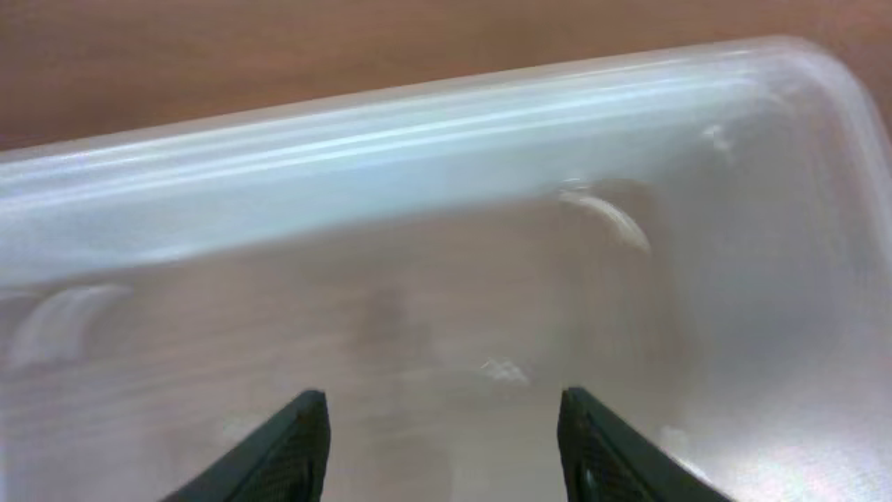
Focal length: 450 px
(1) Is the gripper's aim off the container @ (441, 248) by no more than 10mm? True or false?
Solution: False
(2) Advance the TCP 300mm along its approach direction: would it remain short of the container? True or false?
Solution: False
